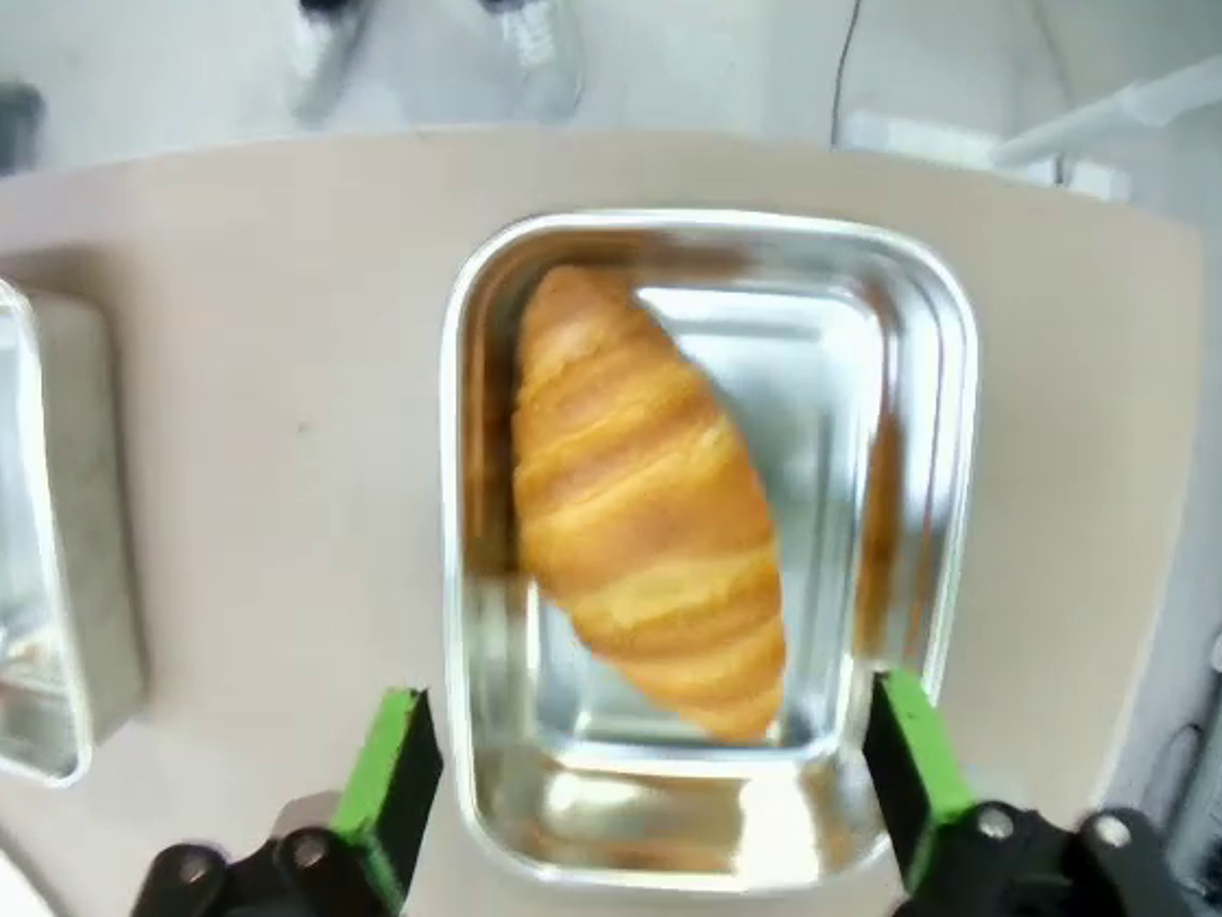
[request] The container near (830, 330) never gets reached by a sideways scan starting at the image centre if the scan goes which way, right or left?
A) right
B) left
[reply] B
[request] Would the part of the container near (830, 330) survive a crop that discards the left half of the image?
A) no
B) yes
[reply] B
